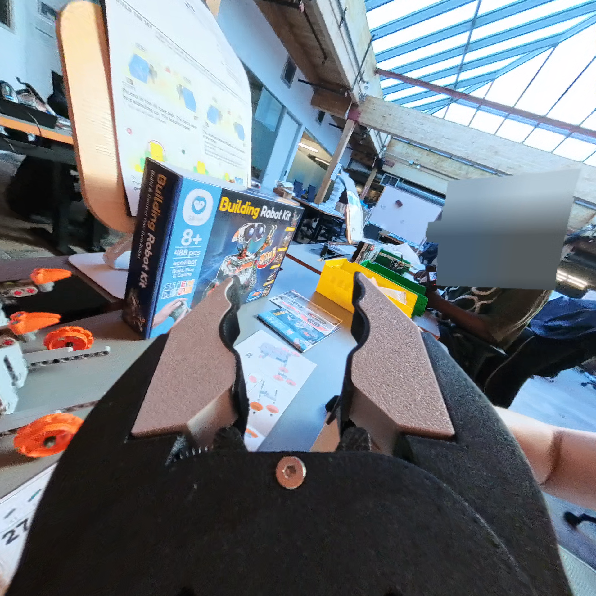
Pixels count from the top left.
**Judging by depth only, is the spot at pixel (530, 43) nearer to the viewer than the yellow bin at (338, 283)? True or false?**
False

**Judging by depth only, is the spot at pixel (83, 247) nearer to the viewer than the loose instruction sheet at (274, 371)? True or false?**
False

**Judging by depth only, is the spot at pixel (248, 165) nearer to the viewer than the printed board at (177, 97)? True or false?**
False

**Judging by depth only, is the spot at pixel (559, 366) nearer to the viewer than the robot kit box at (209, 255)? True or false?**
False

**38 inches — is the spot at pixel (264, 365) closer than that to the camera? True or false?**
True

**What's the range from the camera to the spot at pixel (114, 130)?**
29.9 centimetres, roughly.

